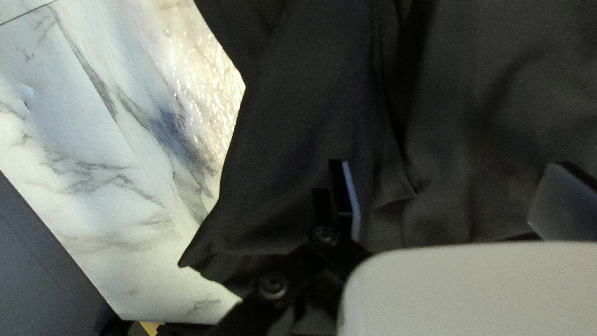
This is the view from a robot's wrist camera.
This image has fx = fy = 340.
The additional distance from the camera to point [57, 144], beyond point [503, 114], is 11.2 centimeters.
The distance from the camera to point [56, 168] is 28.3 centimeters.
The distance from the camera to point [479, 21] comes out to 14.2 centimeters.
The depth of point [505, 268] is 7.2 centimeters.
From point [56, 168] to point [75, 251] it is 10.7 centimeters.
